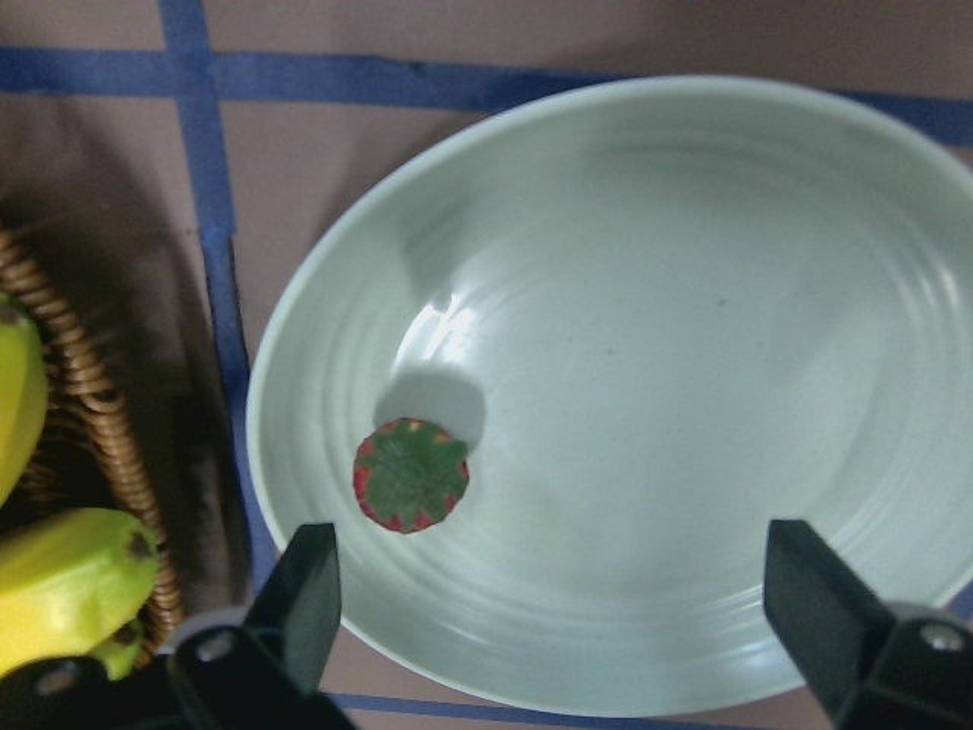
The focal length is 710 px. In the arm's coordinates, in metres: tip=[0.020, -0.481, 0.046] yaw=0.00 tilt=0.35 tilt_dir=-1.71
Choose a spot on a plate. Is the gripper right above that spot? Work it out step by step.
Plate: pixel (677, 297)
Spot straight below the gripper: (549, 426)
Offset right in the picture ≈ 0.030 m
Offset up in the picture ≈ 0.039 m
Picture right, in the arm's axes = (cos(yaw), sin(yaw)) = (cos(0.00), sin(0.00)) = (1.000, 0.000)
Picture up, in the arm's axes = (-sin(yaw), cos(yaw)) = (0.000, 1.000)
Move = offset right * picture right + offset up * picture up = 0.030 * (1.000, 0.000) + 0.039 * (0.000, 1.000) = (0.030, 0.039) m
Goal = tip + move = (0.020, -0.481) + (0.030, 0.039) = (0.050, -0.442) m
Length of the move = sqrt(0.030^2 + 0.039^2) = 0.049 m
Lined up (within 0.02 m)? 0.049 >= 0.02, so no
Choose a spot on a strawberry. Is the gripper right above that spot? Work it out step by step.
Strawberry: pixel (411, 464)
Spot straight below the gripper: (549, 426)
Offset right in the picture ≈ -0.036 m
Offset up in the picture ≈ -0.004 m
Picture right, in the arm's axes = (cos(yaw), sin(yaw)) = (cos(0.00), sin(0.00)) = (1.000, 0.000)
Picture up, in the arm's axes = (-sin(yaw), cos(yaw)) = (0.000, 1.000)
Move = offset right * picture right + offset up * picture up = -0.036 * (1.000, 0.000) + (-0.004) * (0.000, 1.000) = (-0.036, -0.004) m
Goal = tip + move = (0.020, -0.481) + (-0.036, -0.004) = (-0.016, -0.485) m
Length of the move = sqrt((-0.036)^2 + (-0.004)^2) = 0.036 m
Lined up (within 0.02 m)? 0.036 >= 0.02, so no
